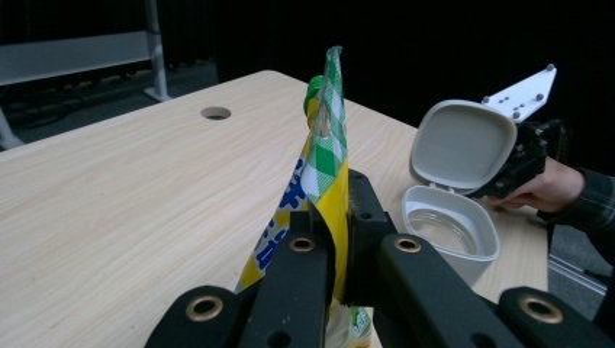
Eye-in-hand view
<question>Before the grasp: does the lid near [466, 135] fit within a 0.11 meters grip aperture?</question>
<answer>Yes.</answer>
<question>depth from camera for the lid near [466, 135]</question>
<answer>0.266 meters.</answer>
